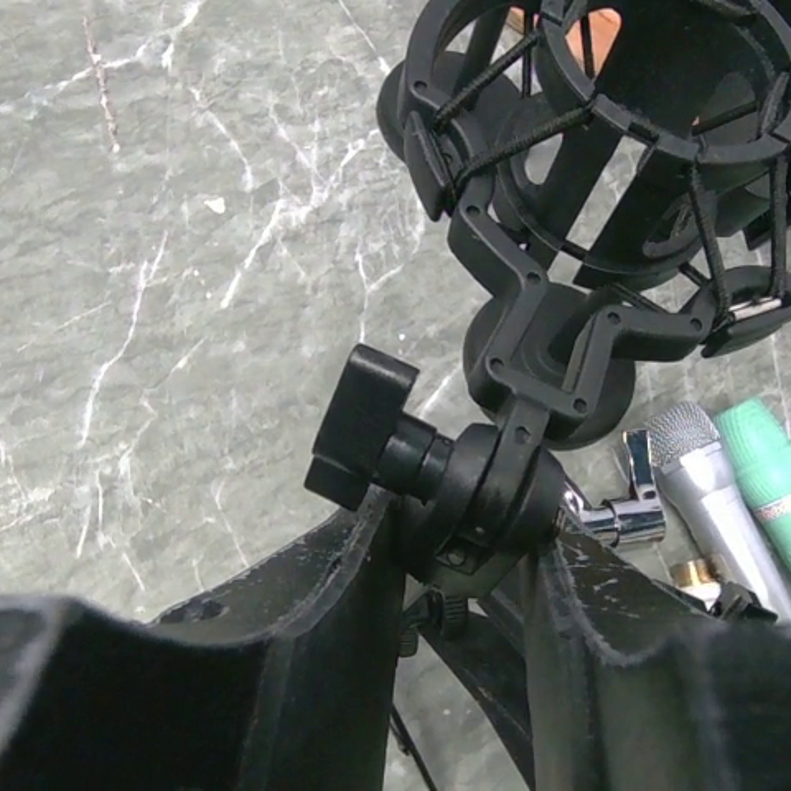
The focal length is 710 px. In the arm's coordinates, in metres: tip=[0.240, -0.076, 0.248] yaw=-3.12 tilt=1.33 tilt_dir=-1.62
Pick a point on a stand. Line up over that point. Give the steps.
Stand: at (501, 480)
Where the gripper would land: (468, 483)
Error right in the picture ~ 0.000 m
Error up in the picture ~ -0.008 m
Picture right, in the arm's axes = (cos(yaw), sin(yaw)) = (cos(-3.12), sin(-3.12)) = (-1.000, -0.022)
Picture up, in the arm's axes = (-sin(yaw), cos(yaw)) = (0.022, -1.000)
Move = error right * picture right + error up * picture up = 0.000 * (-1.000, -0.022) + (-0.008) * (0.022, -1.000) = (0.000, 0.008) m
New position = tip + move = (0.240, -0.076) + (0.000, 0.008) = (0.240, -0.068) m
Length of the move = sqrt(0.000**2 + 0.008**2) = 0.008 m
Lined up before moving (within 0.02 m)? 0.008 < 0.02, so yes
